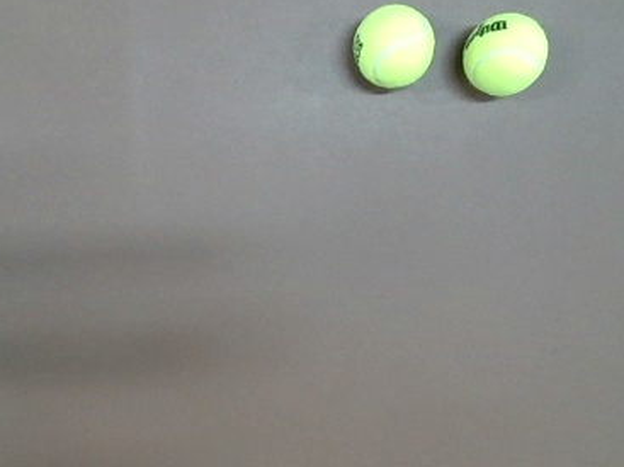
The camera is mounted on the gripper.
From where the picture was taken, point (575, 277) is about 65.2 centimetres away.
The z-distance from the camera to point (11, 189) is 59.6 centimetres.
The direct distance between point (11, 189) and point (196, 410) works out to 27.8 centimetres.
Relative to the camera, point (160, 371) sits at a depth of 63.1 centimetres.
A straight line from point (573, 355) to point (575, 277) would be 7.8 centimetres long.
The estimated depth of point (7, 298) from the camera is 60.9 centimetres.
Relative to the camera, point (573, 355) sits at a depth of 66.3 centimetres.
